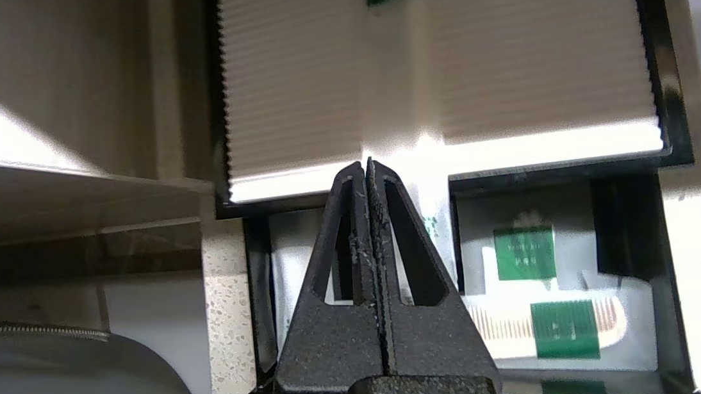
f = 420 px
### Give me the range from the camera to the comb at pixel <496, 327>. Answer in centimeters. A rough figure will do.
I'd estimate 22 cm.

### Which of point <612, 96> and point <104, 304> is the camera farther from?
It's point <104, 304>.

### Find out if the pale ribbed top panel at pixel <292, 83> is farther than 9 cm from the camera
Yes

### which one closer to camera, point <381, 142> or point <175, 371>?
It's point <381, 142>.

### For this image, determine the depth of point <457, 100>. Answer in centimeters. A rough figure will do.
It's 19 cm away.

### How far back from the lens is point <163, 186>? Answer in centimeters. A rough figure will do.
That's 26 cm.

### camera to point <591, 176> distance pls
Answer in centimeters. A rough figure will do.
18 cm or so.

